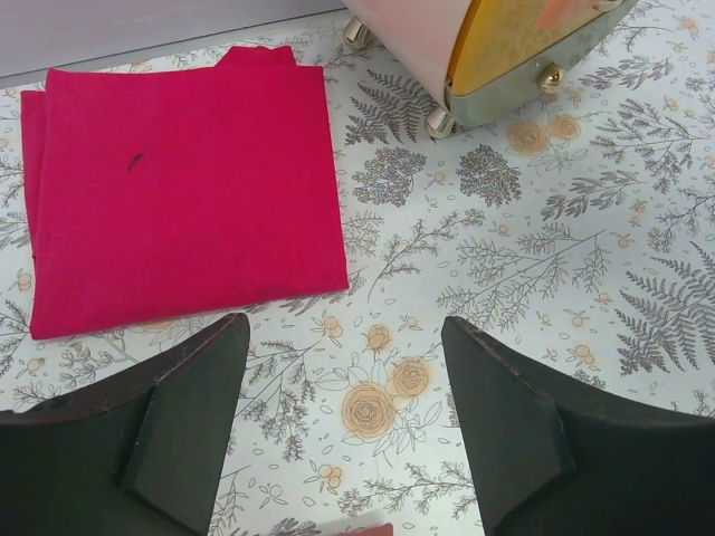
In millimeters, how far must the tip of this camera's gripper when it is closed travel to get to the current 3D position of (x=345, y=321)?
197

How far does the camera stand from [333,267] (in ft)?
1.130

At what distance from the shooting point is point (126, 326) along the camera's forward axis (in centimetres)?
33.4

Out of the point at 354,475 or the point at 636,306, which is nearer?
the point at 354,475

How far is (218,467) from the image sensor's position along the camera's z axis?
0.390 feet

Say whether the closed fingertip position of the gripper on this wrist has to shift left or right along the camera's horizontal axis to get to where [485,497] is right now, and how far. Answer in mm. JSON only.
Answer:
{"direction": "right", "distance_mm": 35}

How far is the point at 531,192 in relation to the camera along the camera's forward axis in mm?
391

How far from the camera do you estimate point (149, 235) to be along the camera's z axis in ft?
1.112

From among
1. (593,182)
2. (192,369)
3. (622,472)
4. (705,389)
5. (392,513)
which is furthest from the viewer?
(593,182)

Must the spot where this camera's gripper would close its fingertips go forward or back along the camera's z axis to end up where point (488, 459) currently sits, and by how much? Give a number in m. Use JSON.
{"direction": "back", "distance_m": 0.046}

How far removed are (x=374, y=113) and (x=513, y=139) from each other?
132 millimetres

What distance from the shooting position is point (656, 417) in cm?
6.8

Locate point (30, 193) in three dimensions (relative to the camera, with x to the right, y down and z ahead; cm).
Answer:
(-26.2, -6.5, 35.7)

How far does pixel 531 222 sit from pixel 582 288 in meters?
0.070

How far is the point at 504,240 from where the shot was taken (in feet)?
1.230

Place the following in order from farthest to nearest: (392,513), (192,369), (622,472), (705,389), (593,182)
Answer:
(593,182) > (705,389) > (392,513) > (192,369) > (622,472)

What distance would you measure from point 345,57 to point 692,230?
1.175 ft

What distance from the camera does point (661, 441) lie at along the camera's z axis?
0.047 m

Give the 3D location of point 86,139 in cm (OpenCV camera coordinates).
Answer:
(-21.7, -11.0, 36.0)

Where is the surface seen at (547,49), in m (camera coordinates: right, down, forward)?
(0.147, -0.164, 0.320)

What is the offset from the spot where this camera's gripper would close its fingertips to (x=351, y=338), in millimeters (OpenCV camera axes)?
(3, 34, 192)

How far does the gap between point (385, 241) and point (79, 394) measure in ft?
0.994

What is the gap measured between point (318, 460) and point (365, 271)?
147 millimetres

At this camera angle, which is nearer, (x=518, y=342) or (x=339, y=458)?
(x=339, y=458)

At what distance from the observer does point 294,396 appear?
32.6cm

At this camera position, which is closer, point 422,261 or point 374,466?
point 374,466

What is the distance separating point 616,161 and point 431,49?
233 millimetres
